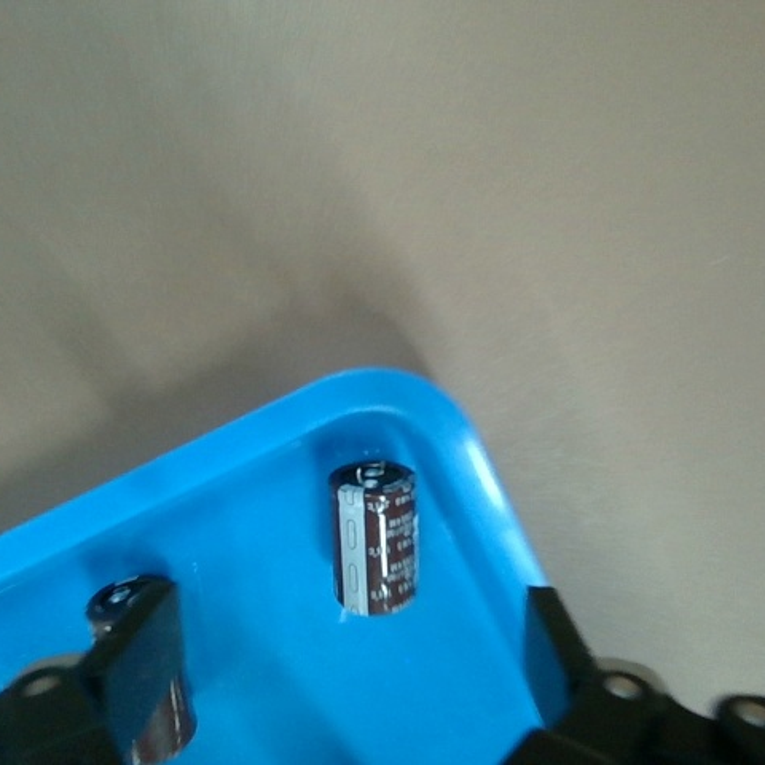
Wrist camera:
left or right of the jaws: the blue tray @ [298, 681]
left

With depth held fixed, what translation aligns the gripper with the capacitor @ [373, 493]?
5 millimeters to the right, 25 millimeters up

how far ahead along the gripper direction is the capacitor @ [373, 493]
approximately 40 millimeters

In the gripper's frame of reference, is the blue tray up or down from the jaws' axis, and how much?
60 millimeters down

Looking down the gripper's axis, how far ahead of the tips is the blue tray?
approximately 74 millimeters

